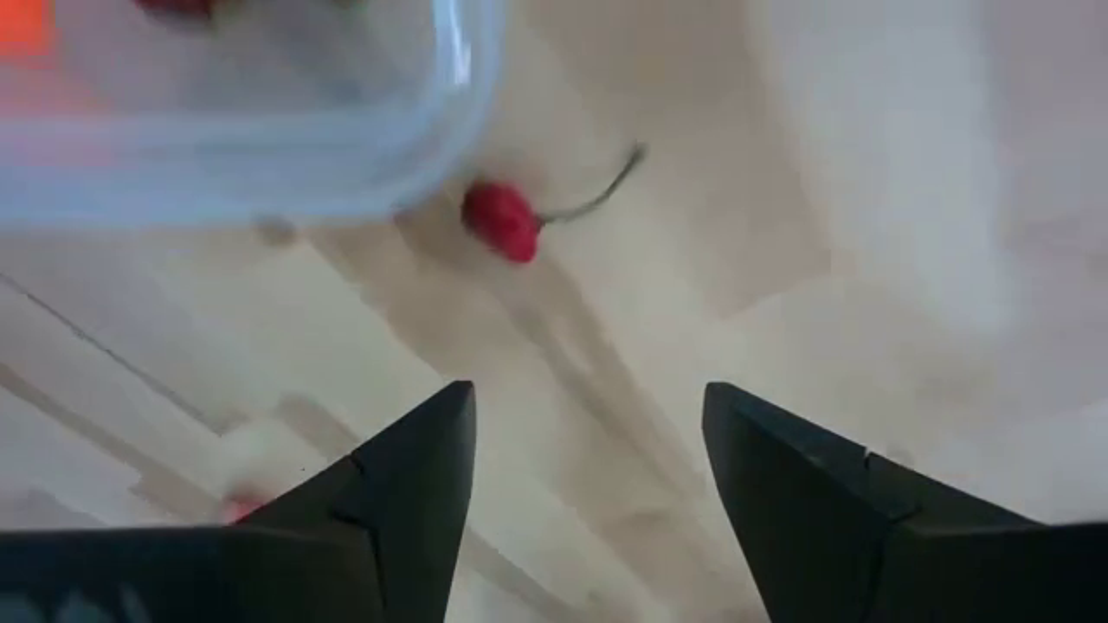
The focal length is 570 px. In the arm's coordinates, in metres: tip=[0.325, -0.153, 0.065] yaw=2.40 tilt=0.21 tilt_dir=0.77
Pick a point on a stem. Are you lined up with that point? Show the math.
Stem: at (592, 203)
Where the gripper would land: (591, 247)
Offset right in the image ≈ -0.001 m
Offset up in the image ≈ 0.014 m
Image right, in the arm's axes = (cos(yaw), sin(yaw)) = (cos(2.40), sin(2.40)) = (-0.737, 0.675)
Image up, in the arm's axes = (-sin(yaw), cos(yaw)) = (-0.675, -0.737)
Move = offset right × image right + offset up × image up = -0.001 × (-0.737, 0.675) + 0.014 × (-0.675, -0.737) = (-0.009, -0.011) m
New position = tip + move = (0.325, -0.153) + (-0.009, -0.011) = (0.316, -0.164) m
Distance to move = √((-0.009)² + (-0.011)²) = 0.014 m
Lined up (within 0.02 m)? 0.014 < 0.02, so yes
